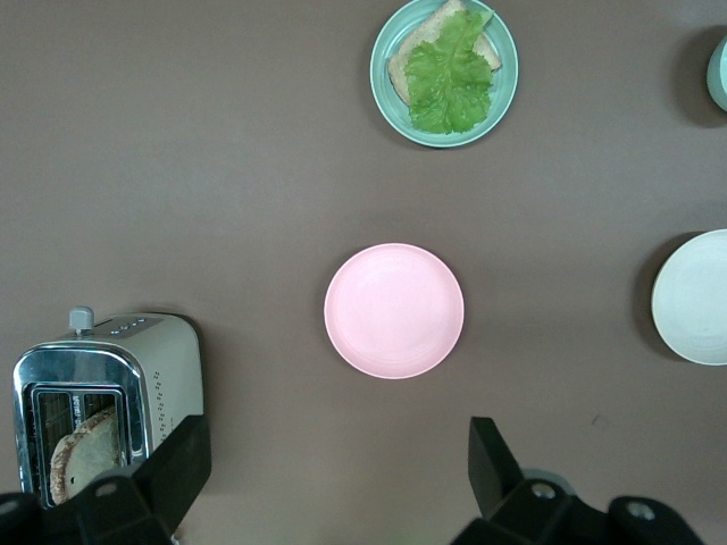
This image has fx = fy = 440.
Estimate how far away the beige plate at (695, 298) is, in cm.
64.2
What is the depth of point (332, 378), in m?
0.666
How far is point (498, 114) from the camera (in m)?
0.597
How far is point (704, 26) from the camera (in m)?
0.597
